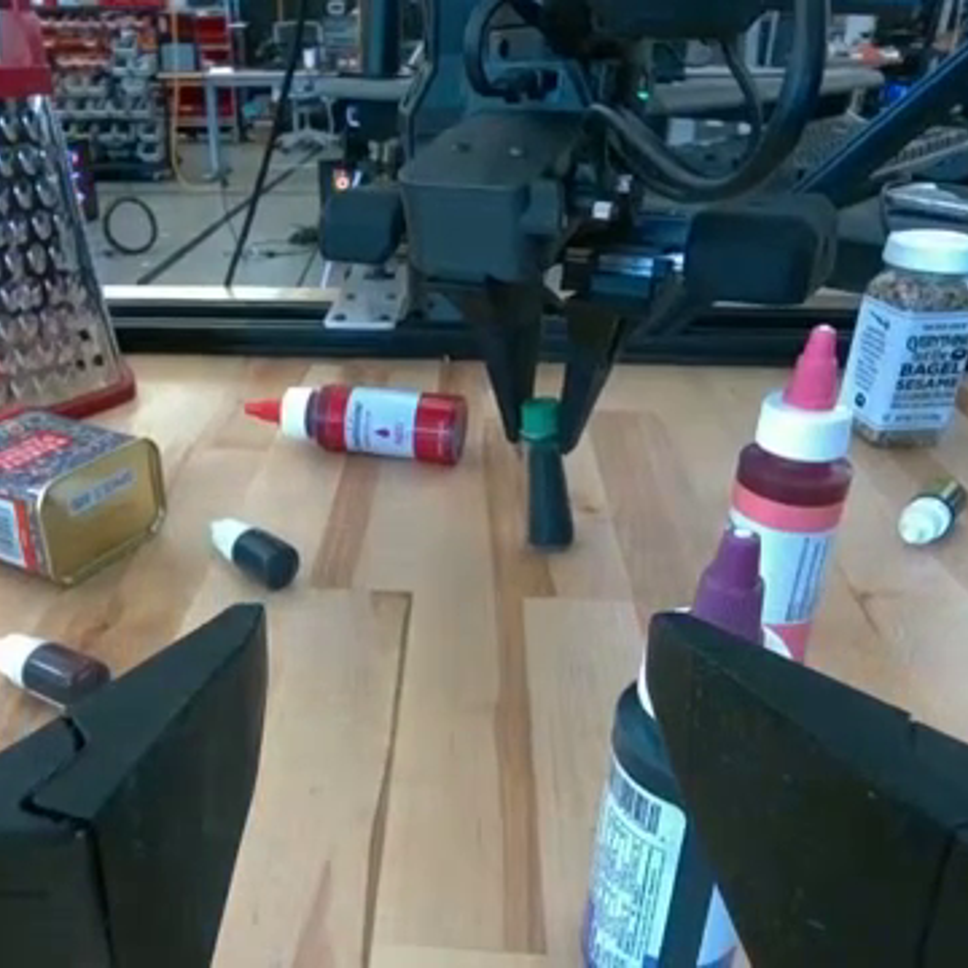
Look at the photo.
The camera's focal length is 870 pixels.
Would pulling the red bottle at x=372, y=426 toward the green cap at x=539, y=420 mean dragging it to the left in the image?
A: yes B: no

B

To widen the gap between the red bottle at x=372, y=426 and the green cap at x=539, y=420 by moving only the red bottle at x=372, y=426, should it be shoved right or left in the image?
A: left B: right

A

